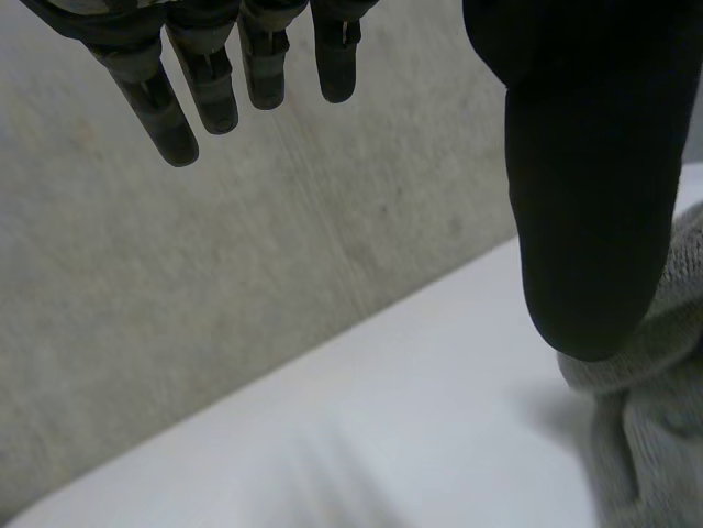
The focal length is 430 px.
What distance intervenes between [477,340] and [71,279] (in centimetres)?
52.0

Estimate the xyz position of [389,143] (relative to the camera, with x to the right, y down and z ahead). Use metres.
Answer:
(0.059, -0.200, 0.695)

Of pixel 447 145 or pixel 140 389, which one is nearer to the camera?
pixel 140 389

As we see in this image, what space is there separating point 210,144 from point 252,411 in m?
0.370

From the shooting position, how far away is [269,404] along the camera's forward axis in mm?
566

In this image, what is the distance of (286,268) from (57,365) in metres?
0.329

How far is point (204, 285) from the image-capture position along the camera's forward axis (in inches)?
24.35

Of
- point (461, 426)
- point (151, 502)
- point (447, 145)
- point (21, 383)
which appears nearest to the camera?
point (461, 426)

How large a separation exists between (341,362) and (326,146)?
0.323 m

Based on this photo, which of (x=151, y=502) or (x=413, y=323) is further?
(x=413, y=323)

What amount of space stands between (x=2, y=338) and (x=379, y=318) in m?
0.508

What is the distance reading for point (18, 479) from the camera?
56.2 centimetres

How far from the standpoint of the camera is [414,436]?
386 mm

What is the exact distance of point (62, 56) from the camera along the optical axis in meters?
0.533

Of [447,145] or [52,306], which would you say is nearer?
[52,306]

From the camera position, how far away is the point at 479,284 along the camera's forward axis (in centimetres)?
65.3

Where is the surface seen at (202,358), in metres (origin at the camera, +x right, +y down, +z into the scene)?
(-0.218, 0.132, 0.627)

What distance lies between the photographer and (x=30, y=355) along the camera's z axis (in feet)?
1.813

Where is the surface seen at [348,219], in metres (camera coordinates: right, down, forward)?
(-0.006, -0.076, 0.684)

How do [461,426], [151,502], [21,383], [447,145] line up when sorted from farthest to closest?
[447,145] → [21,383] → [151,502] → [461,426]

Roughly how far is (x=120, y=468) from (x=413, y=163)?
2.020 feet

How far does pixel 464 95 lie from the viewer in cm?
73.4

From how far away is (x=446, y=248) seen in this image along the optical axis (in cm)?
75.0
